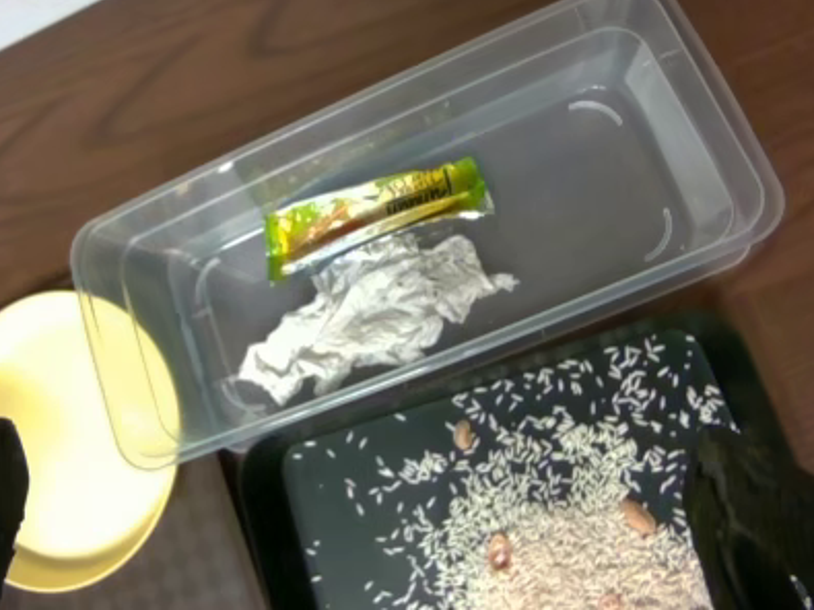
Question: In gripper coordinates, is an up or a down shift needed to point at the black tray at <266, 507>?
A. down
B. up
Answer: A. down

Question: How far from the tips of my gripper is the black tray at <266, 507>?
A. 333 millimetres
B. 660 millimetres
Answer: A. 333 millimetres

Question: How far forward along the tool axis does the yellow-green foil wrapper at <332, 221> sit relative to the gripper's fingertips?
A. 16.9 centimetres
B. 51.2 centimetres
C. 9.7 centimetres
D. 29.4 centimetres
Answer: D. 29.4 centimetres

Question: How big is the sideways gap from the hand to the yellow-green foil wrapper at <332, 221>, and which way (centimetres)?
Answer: left 1.0 centimetres

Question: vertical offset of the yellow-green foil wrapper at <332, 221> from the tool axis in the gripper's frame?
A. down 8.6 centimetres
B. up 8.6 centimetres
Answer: A. down 8.6 centimetres

